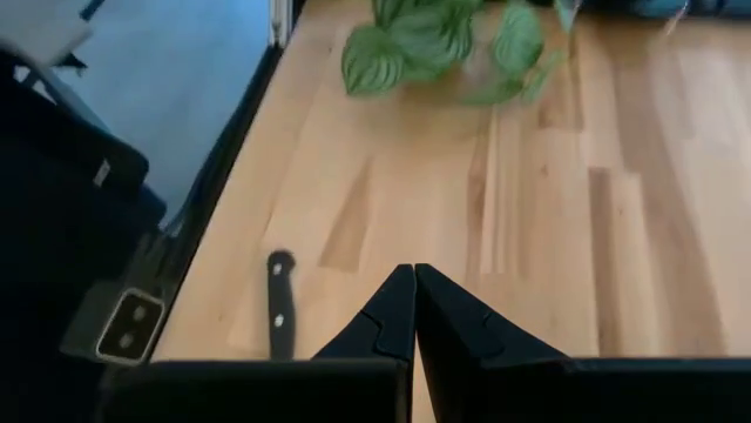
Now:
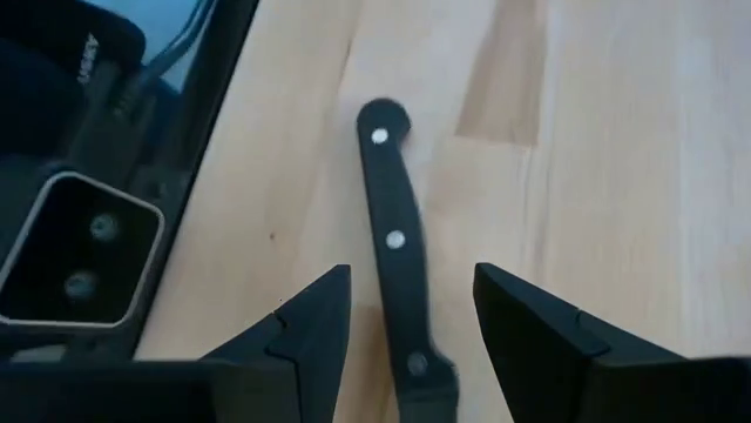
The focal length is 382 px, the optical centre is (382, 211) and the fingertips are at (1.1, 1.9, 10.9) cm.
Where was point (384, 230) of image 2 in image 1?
[274, 316]
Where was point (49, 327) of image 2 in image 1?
[112, 359]
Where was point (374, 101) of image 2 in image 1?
[276, 252]
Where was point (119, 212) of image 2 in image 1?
[145, 306]
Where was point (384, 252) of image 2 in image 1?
[273, 328]
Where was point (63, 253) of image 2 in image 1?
[122, 326]
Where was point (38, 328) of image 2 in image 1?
[108, 359]
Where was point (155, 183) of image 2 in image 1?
[160, 288]
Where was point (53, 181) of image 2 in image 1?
[125, 295]
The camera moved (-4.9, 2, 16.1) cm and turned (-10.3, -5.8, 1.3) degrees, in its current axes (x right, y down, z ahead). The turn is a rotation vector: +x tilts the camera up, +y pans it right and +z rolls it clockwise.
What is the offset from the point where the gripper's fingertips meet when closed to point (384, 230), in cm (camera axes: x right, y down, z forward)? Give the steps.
In image 1: (274, 316)
Lens distortion: small
With the camera's turn undone = (274, 316) rotated by (10.3, 5.8, -1.3) degrees = (319, 245)
Shift in x = 319 - 384 = -65 px
Pixels from centre = 319 - 382 = -63 px
Depth = (focal length * move right - pixels from centre * move ahead) / shift = (382 * (-4.9) - (-63) * 16.1) / (-65) = (-1871.8 - (-1014.3)) / (-65) = -857.5 / (-65) = 13.2 cm
Right of the camera = (x - centre x) * depth / focal length = (384 - 382) * 13.2 / 382 = 0.1 cm
Down from the camera = (y - centre y) * depth / focal length = (230 - 211) * 13.2 / 382 = 0.7 cm
Offset = (right, down, depth) - fingertips = (0.1, 0.7, 13.2) - (1.1, 1.9, 10.9) = (-1.0, -1.2, 2.3) cm
Would the fingertips close on that exact spot? no
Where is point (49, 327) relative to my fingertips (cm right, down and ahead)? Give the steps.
In image 1: (112, 359)
Lens distortion: small
With the camera's turn undone = (112, 359) rotated by (10.3, 5.8, -1.3) degrees = (180, 283)
Shift in x = 180 - 49 = 131 px
Pixels from centre = 180 - 382 = -202 px
Depth = (focal length * move right - pixels from centre * move ahead) / shift = (382 * (-4.9) - (-202) * 16.1) / 131 = (-1871.8 - (-3252.2)) / 131 = 1380.4 / 131 = 10.5 cm
Right of the camera = (x - centre x) * depth / focal length = (49 - 382) * 10.5 / 382 = -9.2 cm
Down from the camera = (y - centre y) * depth / focal length = (327 - 211) * 10.5 / 382 = 3.2 cm
Offset = (right, down, depth) - fingertips = (-9.2, 3.2, 10.5) - (1.1, 1.9, 10.9) = (-10.3, 1.3, -0.4) cm
Would the fingertips close on that exact spot? no
